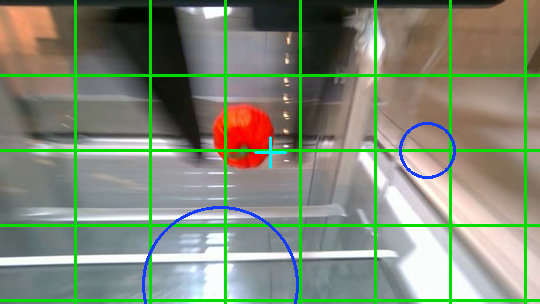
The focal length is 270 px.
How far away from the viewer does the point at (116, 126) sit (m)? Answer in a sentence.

It's about 0.428 m away.

